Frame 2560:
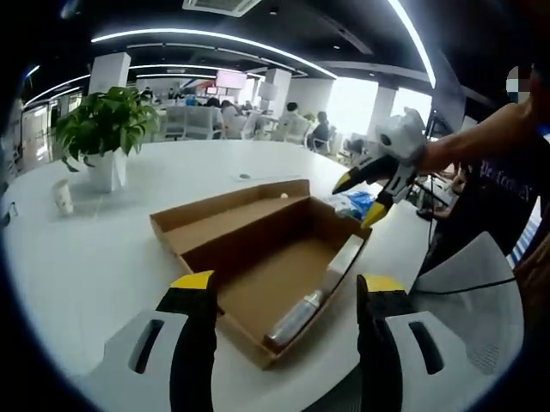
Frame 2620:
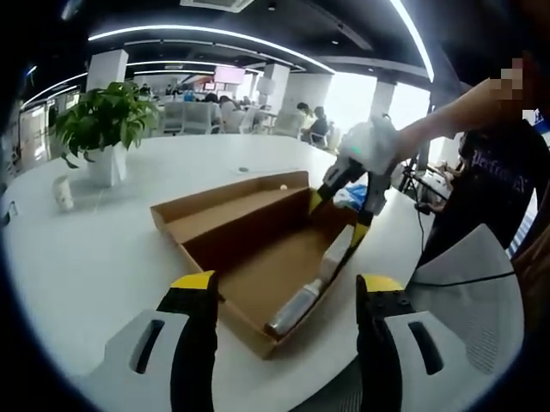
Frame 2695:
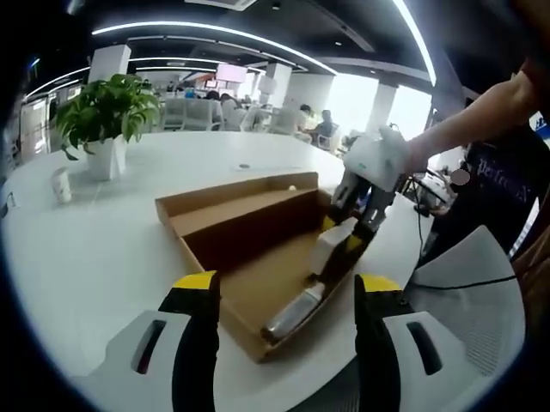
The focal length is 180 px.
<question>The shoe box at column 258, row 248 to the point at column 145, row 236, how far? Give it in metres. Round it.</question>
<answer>0.2 meters</answer>
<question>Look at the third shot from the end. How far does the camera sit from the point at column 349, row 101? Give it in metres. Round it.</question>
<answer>4.6 meters</answer>
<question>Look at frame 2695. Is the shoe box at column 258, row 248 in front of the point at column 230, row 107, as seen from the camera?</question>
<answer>Yes</answer>
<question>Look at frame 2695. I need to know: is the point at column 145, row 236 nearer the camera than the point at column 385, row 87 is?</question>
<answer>Yes</answer>
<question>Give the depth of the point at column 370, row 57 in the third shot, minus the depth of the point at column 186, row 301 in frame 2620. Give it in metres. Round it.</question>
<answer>2.9 meters</answer>
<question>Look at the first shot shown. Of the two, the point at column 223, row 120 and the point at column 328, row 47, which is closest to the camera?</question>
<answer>The point at column 223, row 120</answer>
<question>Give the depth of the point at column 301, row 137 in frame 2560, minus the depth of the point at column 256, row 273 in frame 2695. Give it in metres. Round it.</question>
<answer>2.8 meters</answer>
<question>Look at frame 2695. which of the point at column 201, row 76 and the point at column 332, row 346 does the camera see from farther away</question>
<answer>The point at column 201, row 76</answer>
